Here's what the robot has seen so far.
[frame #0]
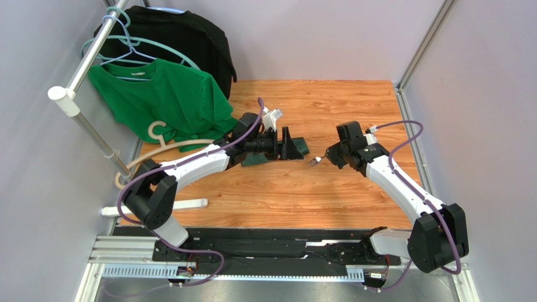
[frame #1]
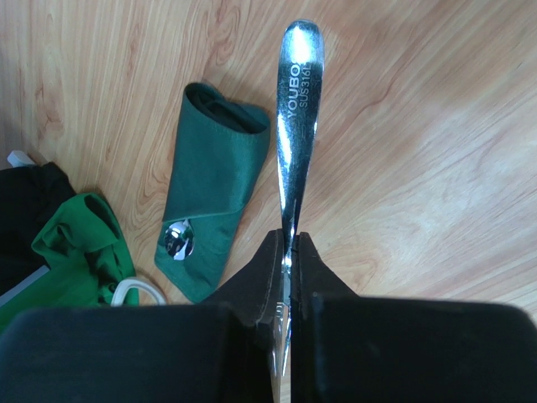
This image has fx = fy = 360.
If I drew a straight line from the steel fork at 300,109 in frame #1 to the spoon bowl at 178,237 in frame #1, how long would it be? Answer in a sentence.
A string stretched from the steel fork at 300,109 in frame #1 to the spoon bowl at 178,237 in frame #1 would measure 0.310 meters.
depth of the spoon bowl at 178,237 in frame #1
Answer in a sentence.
The camera is separated from the spoon bowl at 178,237 in frame #1 by 0.387 meters.
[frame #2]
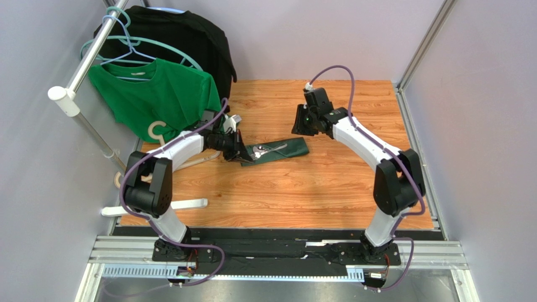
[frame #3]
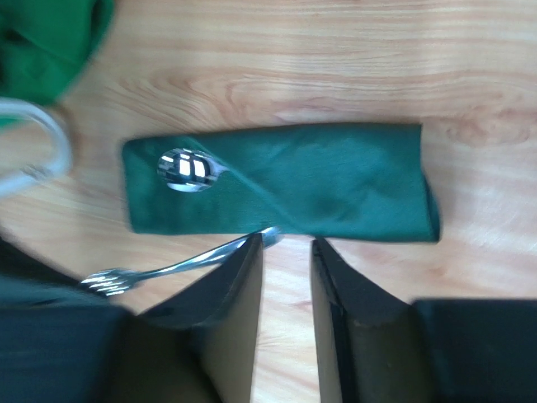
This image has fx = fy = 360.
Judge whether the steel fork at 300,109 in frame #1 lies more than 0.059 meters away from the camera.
Yes.
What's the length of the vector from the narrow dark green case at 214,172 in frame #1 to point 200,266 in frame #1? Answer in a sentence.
Going straight from the narrow dark green case at 214,172 in frame #1 to point 200,266 in frame #1 covers 0.136 meters.
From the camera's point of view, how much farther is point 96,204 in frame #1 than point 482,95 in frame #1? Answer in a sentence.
How much farther point 96,204 in frame #1 is than point 482,95 in frame #1 from the camera: 0.309 meters.
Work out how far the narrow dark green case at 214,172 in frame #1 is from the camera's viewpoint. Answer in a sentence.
The distance between the lens and the narrow dark green case at 214,172 in frame #1 is 0.308 meters.
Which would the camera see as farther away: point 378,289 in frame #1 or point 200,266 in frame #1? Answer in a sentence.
Of point 378,289 in frame #1 and point 200,266 in frame #1, the more remote from the camera is point 200,266 in frame #1.
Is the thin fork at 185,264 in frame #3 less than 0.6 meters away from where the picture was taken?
Yes.
